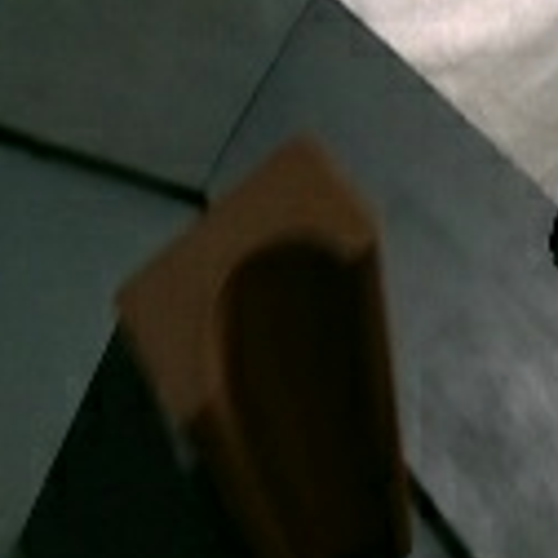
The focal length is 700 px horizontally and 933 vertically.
The depth of pixel <453, 241> is 47.2cm.
In camera coordinates, pixel <241, 214> has a depth of 14.3cm.
A straight line from pixel <59, 50> to pixel <267, 64> would be 19.6cm long.
By my estimate, pixel <59, 50> is 42.3cm from the camera.
Along the camera's viewing axis, pixel <267, 64> is 57.5cm out.
Pixel <498, 507> is at a depth of 37.8cm.
Looking at pixel <121, 205> and pixel <453, 95>, the camera sits closer to pixel <121, 205>.
